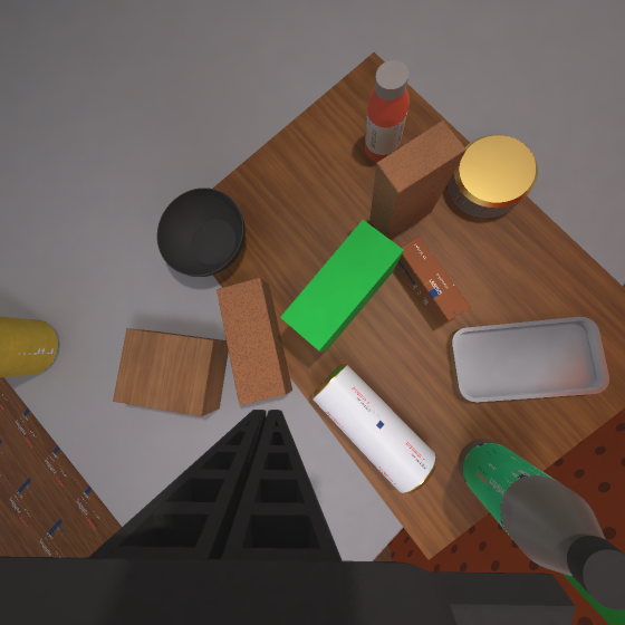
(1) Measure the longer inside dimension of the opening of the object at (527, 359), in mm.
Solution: 137
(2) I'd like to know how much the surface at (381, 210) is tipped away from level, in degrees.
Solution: 90
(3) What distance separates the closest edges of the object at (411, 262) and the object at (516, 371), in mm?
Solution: 16
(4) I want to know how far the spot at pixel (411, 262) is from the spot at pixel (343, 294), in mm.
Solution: 93
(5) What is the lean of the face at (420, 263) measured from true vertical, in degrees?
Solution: 90
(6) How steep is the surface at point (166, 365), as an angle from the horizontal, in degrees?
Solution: 0
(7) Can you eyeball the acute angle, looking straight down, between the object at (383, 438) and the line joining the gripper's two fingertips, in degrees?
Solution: 45
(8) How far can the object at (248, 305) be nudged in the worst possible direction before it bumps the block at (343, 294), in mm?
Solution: 22
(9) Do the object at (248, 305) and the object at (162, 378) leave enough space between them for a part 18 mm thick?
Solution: No.
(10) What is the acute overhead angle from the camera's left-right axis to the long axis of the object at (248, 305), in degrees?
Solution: 76
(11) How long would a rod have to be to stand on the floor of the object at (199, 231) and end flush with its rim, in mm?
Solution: 36
